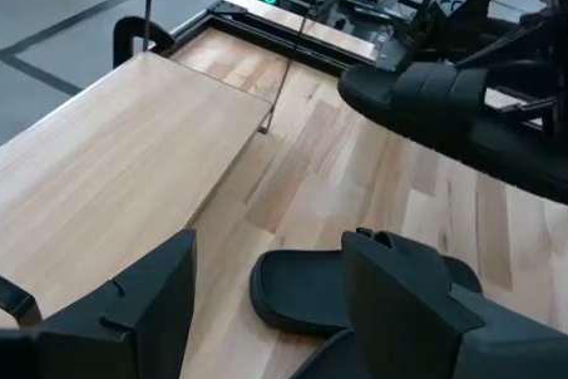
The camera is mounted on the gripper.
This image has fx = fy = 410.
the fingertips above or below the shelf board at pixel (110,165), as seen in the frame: below
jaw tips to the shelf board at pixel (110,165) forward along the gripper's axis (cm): 30.6
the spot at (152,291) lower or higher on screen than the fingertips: lower
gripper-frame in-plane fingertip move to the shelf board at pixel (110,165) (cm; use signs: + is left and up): [+14.4, -7.4]
